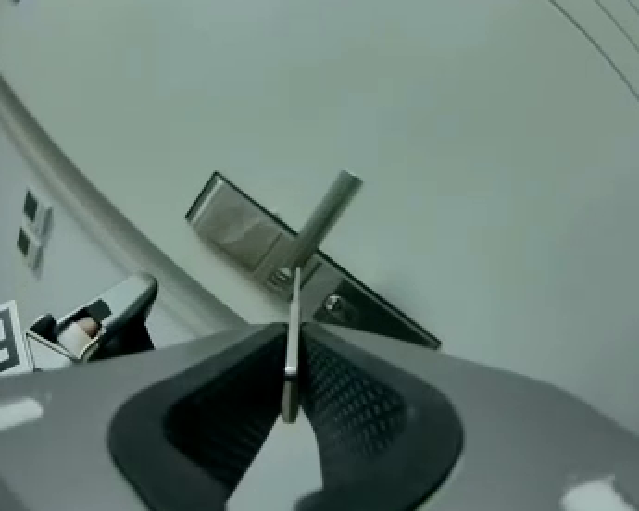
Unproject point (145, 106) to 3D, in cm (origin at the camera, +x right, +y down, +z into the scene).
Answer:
(-21.0, -17.1, 26.3)

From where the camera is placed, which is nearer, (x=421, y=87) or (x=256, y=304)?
(x=421, y=87)

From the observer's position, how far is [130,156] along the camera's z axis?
0.927 feet

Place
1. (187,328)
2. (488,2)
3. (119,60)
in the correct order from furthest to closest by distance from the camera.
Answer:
(187,328)
(119,60)
(488,2)

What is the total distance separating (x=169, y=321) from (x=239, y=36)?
43.5 centimetres

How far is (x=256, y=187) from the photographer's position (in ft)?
0.94

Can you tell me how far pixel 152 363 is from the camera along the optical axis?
69 mm

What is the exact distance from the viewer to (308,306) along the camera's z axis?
31.8 cm

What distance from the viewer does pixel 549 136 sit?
255 mm

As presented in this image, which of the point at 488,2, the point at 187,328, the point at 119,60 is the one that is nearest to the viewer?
the point at 488,2

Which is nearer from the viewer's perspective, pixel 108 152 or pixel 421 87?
pixel 421 87

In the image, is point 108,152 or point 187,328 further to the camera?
point 187,328

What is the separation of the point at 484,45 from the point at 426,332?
33.4 cm

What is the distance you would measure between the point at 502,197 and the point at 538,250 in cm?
8.5

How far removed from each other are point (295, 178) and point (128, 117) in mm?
227

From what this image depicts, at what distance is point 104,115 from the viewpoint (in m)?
0.27

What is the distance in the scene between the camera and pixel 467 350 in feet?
1.10

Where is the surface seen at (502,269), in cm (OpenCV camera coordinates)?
(21.2, 2.4, 30.3)

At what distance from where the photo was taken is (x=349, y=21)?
227 mm

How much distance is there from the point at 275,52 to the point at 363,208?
0.19 meters

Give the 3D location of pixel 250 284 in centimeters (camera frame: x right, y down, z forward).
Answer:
(-7.8, 3.5, 32.1)

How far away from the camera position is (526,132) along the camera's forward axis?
0.26m

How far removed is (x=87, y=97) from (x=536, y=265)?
0.61 m
